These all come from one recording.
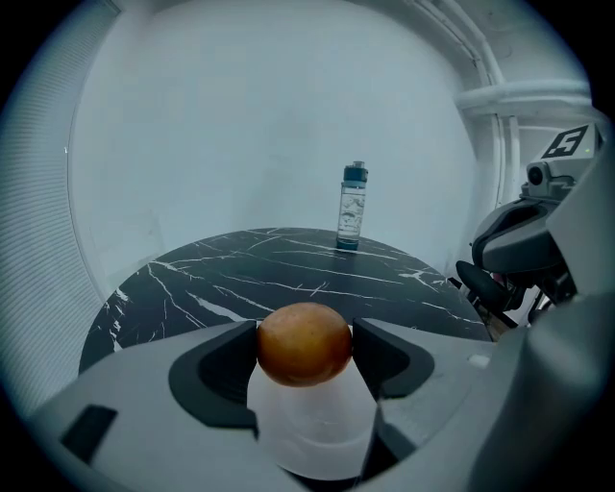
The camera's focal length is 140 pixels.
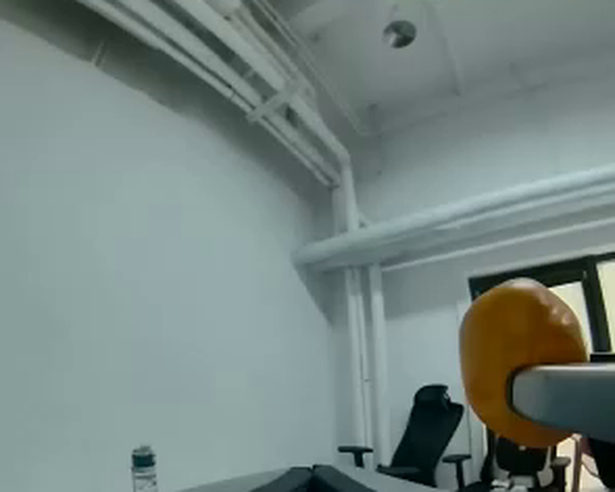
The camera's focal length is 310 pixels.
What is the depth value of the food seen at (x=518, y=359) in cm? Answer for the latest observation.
12.6
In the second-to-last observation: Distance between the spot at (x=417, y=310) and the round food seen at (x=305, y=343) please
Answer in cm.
22.7
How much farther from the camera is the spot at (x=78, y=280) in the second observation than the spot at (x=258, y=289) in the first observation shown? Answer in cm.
80.7
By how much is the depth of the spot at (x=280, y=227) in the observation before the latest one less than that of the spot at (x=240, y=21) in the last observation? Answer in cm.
86.5
